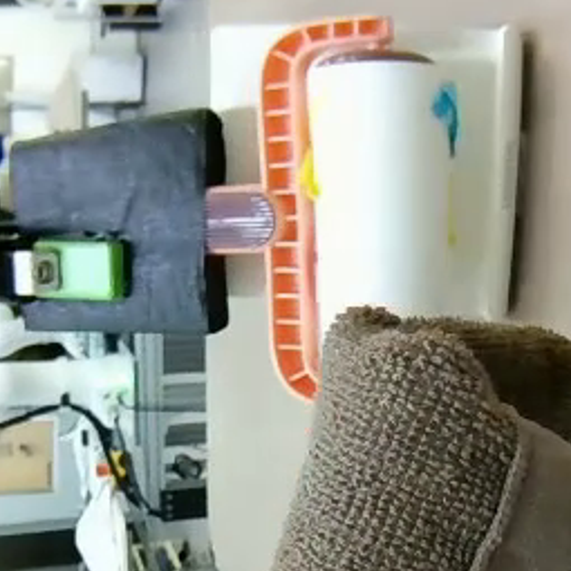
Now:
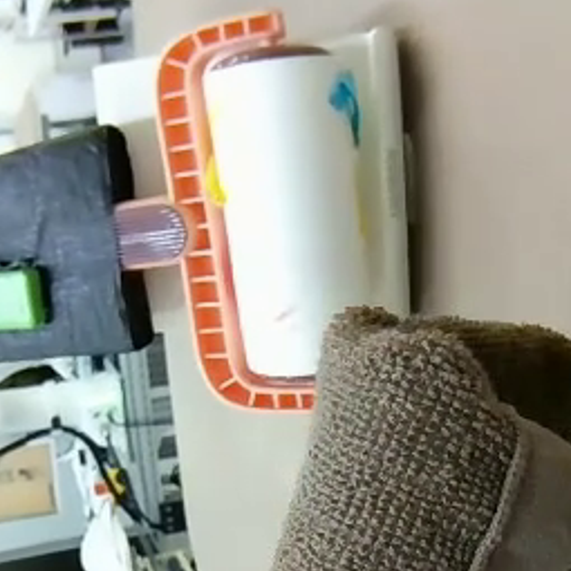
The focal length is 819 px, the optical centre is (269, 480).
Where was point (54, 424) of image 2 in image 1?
[63, 401]
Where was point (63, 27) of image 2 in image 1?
[103, 9]
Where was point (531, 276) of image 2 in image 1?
out of view
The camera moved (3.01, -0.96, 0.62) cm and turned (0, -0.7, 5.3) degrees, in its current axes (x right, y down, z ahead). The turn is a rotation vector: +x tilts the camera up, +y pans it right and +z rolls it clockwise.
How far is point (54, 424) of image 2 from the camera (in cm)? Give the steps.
Same point in image 1: (63, 401)
Lens distortion: small
Without the rotation = (63, 401) rotated by (0, 0.7, -5.3) degrees = (67, 420)
Disparity in x = 67 − 54 = 13 px
Pixels from centre = 67 − 269 = -202 px
Depth = (focal length × move right − pixels from centre × move ahead) ÷ disparity = (819 × 3.01 − (-202) × 0.62) ÷ 13 = (2465.19 − (-125.24)) ÷ 13 = 2590.43 ÷ 13 = 199.3 cm
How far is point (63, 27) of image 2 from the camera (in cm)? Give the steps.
Same point in image 1: (103, 9)
Lens distortion: too large to triangulate
Estimated depth ≈ 432.7 cm
